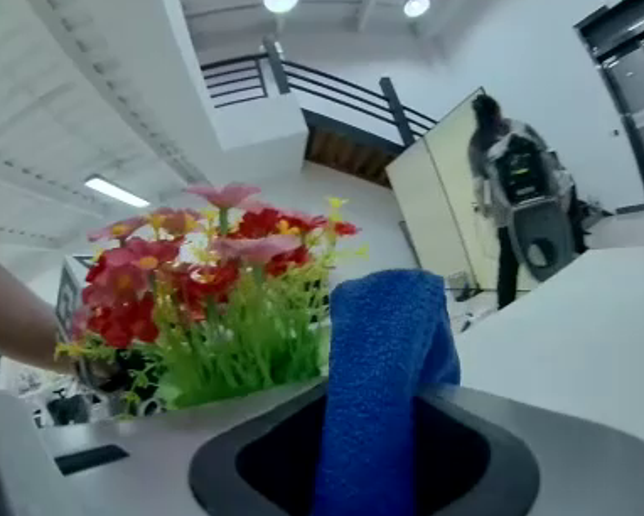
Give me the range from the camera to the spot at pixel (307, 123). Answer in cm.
338.6 cm
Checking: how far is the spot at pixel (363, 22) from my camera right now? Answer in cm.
434.7 cm
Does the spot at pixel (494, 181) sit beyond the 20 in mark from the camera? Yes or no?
yes
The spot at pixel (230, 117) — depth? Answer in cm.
298.5 cm
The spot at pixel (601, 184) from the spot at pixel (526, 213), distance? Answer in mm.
3952 mm
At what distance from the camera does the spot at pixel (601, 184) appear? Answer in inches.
102.6 in
